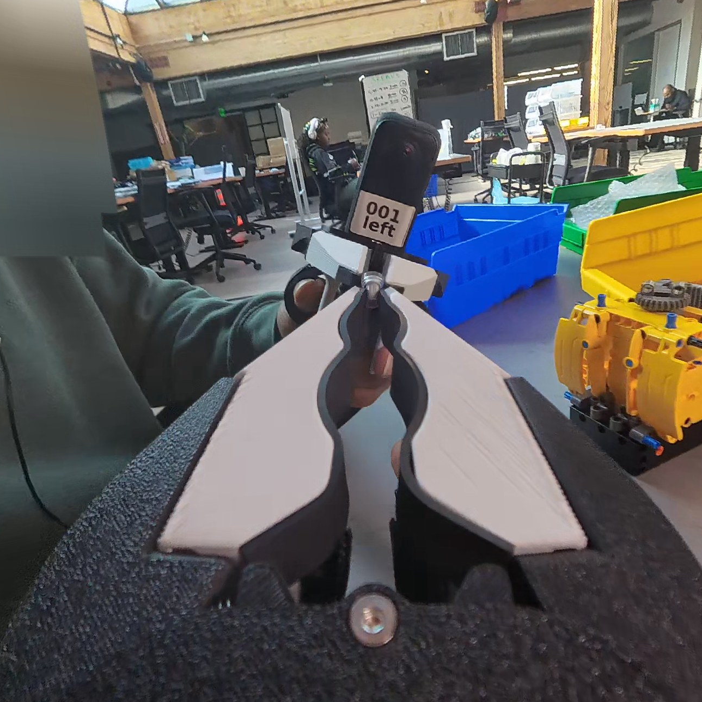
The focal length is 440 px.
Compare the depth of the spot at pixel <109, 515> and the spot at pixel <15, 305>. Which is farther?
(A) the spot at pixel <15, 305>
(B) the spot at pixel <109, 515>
A
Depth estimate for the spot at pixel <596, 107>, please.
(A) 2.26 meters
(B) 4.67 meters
B
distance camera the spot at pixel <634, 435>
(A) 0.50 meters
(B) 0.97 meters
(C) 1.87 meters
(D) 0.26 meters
D
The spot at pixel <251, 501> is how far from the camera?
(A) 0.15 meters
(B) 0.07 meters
B
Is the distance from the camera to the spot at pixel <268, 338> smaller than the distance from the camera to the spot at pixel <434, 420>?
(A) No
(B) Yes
A
